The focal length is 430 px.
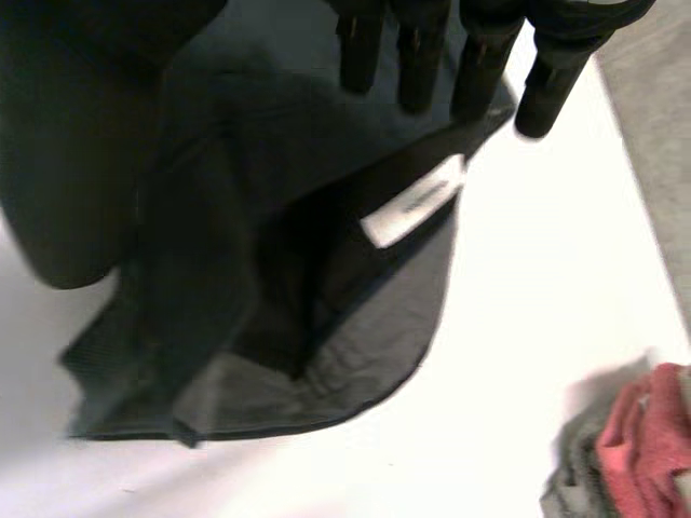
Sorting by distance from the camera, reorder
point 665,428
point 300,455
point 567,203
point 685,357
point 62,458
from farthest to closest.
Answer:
point 685,357
point 567,203
point 665,428
point 300,455
point 62,458

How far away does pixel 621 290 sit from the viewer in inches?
19.39

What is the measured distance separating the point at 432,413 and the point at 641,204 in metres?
0.54

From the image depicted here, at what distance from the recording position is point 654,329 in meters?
0.53

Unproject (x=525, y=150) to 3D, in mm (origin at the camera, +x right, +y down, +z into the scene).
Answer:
(185, -106, 428)

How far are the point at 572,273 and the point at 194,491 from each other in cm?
39.2

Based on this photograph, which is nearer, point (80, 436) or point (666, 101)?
point (80, 436)

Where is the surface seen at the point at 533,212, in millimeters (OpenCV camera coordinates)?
(185, -42, 409)

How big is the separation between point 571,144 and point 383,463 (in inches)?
17.37

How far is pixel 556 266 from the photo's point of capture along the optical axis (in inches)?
16.16

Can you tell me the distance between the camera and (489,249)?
1.154 ft

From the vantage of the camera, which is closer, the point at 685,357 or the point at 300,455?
the point at 300,455

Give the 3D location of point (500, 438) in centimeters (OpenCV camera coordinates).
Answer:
(11.5, 13.3, 30.7)

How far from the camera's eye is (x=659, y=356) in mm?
515

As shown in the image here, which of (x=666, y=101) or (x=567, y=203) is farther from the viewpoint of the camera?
(x=666, y=101)

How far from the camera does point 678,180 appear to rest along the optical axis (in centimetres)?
58.6

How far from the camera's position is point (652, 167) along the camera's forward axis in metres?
0.61

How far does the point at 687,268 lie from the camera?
1.940 ft

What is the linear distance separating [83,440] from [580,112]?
2.033ft

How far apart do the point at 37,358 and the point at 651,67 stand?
76.7 cm

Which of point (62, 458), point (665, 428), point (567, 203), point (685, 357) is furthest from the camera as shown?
point (685, 357)

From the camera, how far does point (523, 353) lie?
0.34 metres

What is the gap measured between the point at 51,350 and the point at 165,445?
6.2 centimetres
